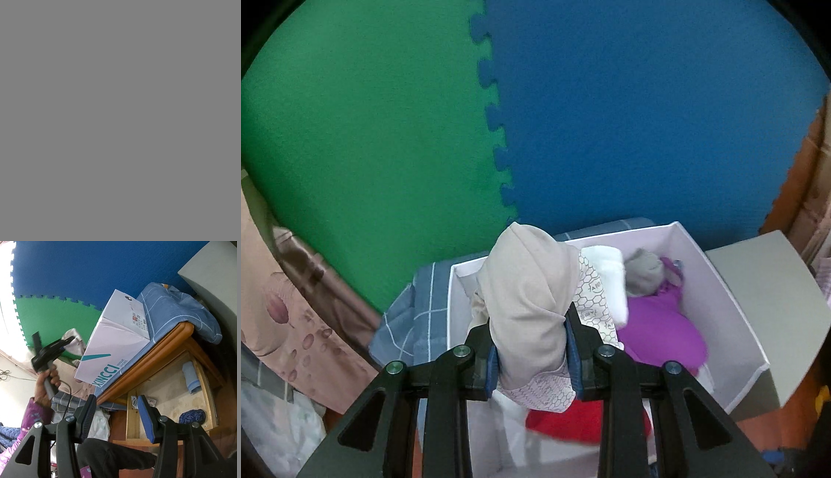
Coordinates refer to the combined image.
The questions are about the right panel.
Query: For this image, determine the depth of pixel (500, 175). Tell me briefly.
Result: Roughly 37.7cm.
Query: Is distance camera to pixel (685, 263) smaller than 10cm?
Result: No.
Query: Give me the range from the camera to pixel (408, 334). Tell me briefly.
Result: Close to 39.8cm.
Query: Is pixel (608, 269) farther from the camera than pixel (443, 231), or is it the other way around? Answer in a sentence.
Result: It's pixel (443, 231).
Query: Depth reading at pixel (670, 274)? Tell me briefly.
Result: Roughly 28.4cm from the viewpoint.
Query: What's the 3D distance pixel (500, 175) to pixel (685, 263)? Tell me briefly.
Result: About 32.3cm, straight-line.
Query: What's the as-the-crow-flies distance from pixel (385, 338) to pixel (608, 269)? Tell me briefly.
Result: ~49.5cm
